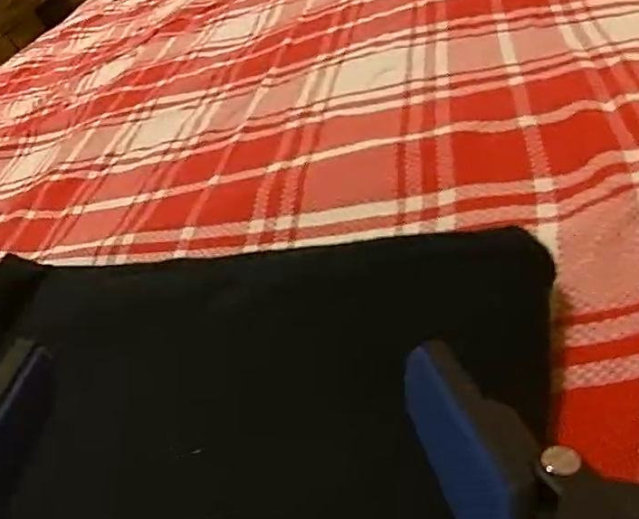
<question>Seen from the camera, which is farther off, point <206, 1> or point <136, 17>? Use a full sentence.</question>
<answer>Seen from the camera, of point <206, 1> and point <136, 17> the further one is point <136, 17>.</answer>
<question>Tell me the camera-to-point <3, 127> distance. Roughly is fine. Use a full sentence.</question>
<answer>The depth of point <3, 127> is 58 centimeters.</answer>
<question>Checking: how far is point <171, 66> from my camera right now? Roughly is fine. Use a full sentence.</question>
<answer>Point <171, 66> appears at a camera distance of 46 centimeters.</answer>
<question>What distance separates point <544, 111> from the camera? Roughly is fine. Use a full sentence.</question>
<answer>Along the camera's viewing axis, point <544, 111> is 22 centimeters out.</answer>
